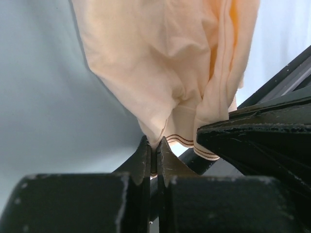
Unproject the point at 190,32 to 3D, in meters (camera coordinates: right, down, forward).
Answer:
(0.023, -0.058, 0.128)

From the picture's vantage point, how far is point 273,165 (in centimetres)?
9.5

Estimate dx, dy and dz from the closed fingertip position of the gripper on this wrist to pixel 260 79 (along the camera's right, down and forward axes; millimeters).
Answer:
(135, -68, 93)

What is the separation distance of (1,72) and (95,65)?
4.5 cm

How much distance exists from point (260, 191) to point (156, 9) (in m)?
0.12

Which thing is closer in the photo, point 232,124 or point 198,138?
point 232,124

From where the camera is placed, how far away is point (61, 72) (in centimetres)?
10.7

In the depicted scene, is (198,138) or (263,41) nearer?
(198,138)

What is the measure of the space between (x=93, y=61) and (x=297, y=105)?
0.11 metres

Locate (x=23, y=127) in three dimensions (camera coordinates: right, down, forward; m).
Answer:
(-0.073, 0.005, 0.102)

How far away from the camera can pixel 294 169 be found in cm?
8.8

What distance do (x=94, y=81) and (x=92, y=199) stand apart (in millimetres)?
100

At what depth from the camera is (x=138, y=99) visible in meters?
0.12

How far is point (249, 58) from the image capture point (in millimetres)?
217

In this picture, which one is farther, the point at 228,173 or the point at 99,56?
the point at 228,173

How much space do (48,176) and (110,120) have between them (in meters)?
0.10

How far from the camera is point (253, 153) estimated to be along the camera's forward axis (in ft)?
0.34

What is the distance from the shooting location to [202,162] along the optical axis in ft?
0.71

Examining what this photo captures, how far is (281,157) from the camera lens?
0.298 feet

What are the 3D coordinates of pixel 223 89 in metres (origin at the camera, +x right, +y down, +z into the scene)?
(0.040, -0.017, 0.115)

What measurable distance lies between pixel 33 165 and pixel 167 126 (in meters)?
0.09

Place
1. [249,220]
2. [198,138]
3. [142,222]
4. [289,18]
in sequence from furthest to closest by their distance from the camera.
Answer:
[289,18] → [198,138] → [142,222] → [249,220]

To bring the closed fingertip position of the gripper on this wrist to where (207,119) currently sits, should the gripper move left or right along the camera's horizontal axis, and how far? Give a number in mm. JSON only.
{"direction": "right", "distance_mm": 35}

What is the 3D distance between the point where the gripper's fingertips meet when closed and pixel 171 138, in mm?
14

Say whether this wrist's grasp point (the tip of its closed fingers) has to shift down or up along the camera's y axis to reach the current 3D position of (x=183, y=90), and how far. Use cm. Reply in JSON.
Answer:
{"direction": "up", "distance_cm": 3.7}

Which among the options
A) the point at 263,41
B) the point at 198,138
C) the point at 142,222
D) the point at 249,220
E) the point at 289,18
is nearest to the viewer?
the point at 249,220

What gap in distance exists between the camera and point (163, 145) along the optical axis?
11.9cm
